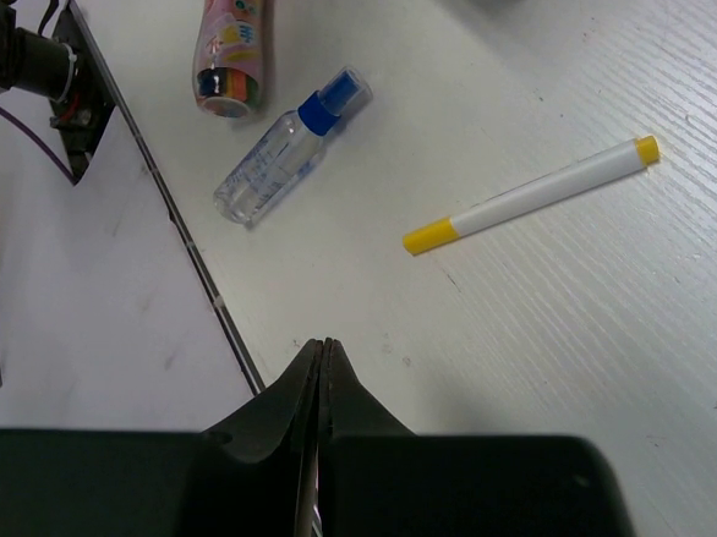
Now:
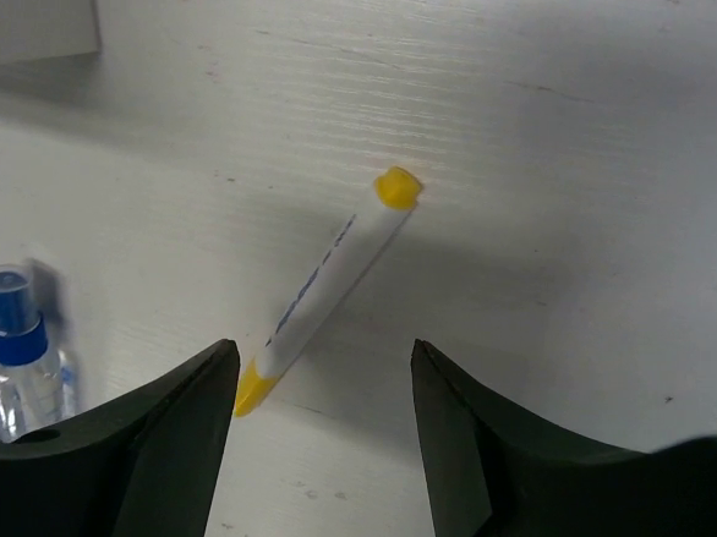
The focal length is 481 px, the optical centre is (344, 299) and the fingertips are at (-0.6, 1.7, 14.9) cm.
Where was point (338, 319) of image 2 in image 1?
[531, 219]
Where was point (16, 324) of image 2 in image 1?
[332, 105]
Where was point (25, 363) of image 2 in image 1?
[310, 131]
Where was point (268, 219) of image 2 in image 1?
[541, 134]
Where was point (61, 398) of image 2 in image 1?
[287, 181]
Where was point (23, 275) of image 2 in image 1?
[360, 85]
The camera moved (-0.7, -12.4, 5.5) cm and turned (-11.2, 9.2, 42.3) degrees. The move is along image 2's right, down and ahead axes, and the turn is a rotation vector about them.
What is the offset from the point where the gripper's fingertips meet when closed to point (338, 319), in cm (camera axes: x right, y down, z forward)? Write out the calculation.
In image 1: (531, 219)
Lens distortion: small
With the camera's turn undone = (531, 219) rotated by (11.2, -9.2, -42.3) degrees = (325, 46)
Disparity in y = 46 - 319 = -273 px
Pixels from centre = 46 - 299 = -253 px
Depth = (focal length × move down - pixels from centre × move ahead) / disparity = (481 × (-12.4) - (-253) × 5.5) / (-273) = (-5964.4 - (-1391.5)) / (-273) = -4572.9 / (-273) = 16.8 cm
Right of the camera = (x - centre x) × depth / focal length = (338 - 344) × 16.8 / 481 = -0.2 cm
Down from the camera = (y - centre y) × depth / focal length = (319 - 299) × 16.8 / 481 = 0.7 cm
From the fingertips = (right, down, depth) - fingertips = (-0.2, 0.7, 16.8) - (-0.6, 1.7, 14.9) = (0.4, -1.0, 1.9) cm
Between the fingers? no
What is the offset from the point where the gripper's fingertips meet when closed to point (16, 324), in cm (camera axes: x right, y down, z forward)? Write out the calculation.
In image 1: (332, 105)
Lens distortion: small
With the camera's turn undone = (332, 105) rotated by (11.2, -9.2, -42.3) degrees = (72, 82)
Disparity in y = 82 - 324 = -242 px
Pixels from centre = 82 - 299 = -217 px
Depth = (focal length × move down - pixels from centre × move ahead) / disparity = (481 × (-12.4) - (-217) × 5.5) / (-242) = (-5964.4 - (-1193.5)) / (-242) = -4770.9 / (-242) = 19.7 cm
Right of the camera ≈ -13.6 cm
Down from the camera ≈ 1.0 cm
From the fingertips = (right, down, depth) - fingertips = (-13.6, 1.0, 19.7) - (-0.6, 1.7, 14.9) = (-13.0, -0.7, 4.8) cm
Between the fingers? no
